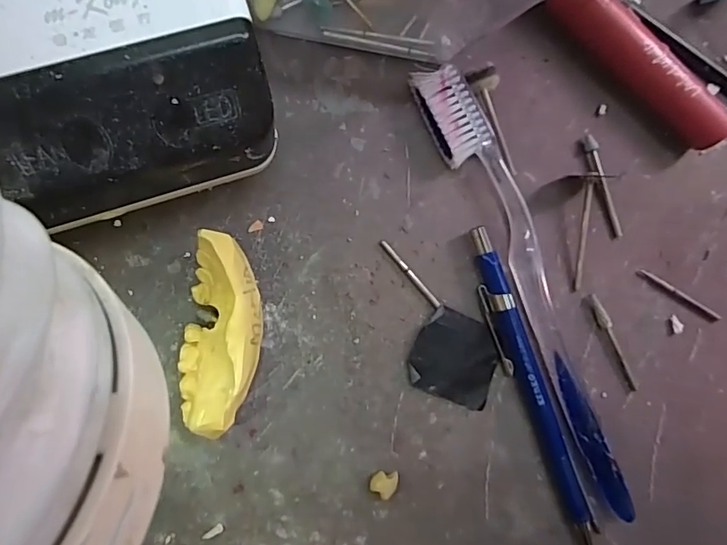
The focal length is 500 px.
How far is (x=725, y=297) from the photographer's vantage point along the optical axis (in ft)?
0.75

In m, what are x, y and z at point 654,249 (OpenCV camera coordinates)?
(0.121, -0.010, 0.222)

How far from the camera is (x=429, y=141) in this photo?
0.20m

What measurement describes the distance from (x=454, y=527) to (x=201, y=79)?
7.25 inches

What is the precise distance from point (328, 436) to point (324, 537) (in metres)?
0.04

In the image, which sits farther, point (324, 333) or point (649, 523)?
point (649, 523)

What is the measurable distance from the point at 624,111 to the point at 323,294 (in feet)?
0.48

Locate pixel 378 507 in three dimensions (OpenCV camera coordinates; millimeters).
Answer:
(5, 91, 194)

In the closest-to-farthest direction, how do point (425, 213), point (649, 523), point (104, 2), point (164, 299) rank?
point (104, 2), point (164, 299), point (425, 213), point (649, 523)

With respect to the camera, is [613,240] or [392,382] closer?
[392,382]

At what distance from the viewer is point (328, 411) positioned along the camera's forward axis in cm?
19.0

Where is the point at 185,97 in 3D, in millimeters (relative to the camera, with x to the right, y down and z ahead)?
(-45, -44, 121)

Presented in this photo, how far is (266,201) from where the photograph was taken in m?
0.19

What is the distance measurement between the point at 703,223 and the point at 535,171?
0.260 ft

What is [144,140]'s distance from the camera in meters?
0.12

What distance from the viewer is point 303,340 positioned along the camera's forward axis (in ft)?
0.62

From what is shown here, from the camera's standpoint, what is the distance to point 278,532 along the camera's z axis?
186 millimetres

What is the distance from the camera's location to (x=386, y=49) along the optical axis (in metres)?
0.19

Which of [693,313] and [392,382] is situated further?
[693,313]

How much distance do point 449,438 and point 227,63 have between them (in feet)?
0.51

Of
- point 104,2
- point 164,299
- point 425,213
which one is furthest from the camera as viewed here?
point 425,213

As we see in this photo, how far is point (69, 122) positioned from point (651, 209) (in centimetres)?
21.9

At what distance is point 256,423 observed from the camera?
18.4 centimetres
